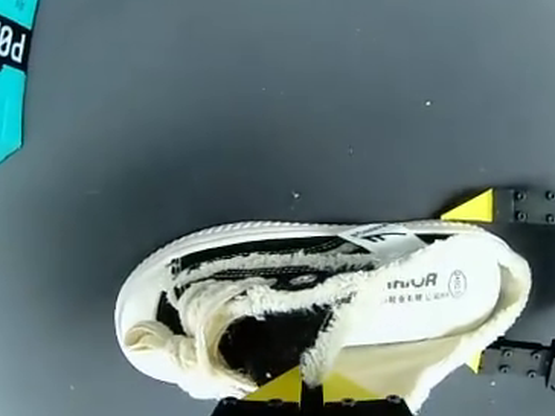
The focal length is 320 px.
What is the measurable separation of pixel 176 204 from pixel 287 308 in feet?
0.384

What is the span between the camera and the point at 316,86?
20.5cm

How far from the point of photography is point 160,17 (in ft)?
0.729

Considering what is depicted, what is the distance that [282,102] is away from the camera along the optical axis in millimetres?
208

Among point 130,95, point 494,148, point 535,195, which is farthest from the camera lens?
point 130,95

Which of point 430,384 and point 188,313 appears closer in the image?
point 430,384

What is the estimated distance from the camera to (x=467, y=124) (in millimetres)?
191

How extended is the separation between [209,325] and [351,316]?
6.9 centimetres

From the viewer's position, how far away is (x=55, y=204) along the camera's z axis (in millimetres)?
237

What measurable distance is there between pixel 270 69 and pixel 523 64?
0.197 meters

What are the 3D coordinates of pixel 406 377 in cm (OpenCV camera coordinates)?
(6.0, 7.9, 12.8)

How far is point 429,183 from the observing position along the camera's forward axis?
0.641 feet

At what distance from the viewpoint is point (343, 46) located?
20.3 centimetres

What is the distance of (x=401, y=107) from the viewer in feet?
0.648

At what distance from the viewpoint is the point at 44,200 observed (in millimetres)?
240

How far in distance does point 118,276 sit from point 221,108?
0.148m

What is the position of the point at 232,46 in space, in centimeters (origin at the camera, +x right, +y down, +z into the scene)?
(-3.5, -11.8, 21.3)

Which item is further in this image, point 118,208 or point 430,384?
point 118,208

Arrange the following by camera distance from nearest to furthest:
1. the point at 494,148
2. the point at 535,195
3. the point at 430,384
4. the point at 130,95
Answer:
the point at 430,384 < the point at 535,195 < the point at 494,148 < the point at 130,95

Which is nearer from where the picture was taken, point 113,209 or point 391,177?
point 391,177

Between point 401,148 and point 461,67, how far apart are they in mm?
82

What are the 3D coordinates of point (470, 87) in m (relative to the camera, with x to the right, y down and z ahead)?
(0.133, -0.092, 0.190)

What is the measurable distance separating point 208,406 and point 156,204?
0.162 m
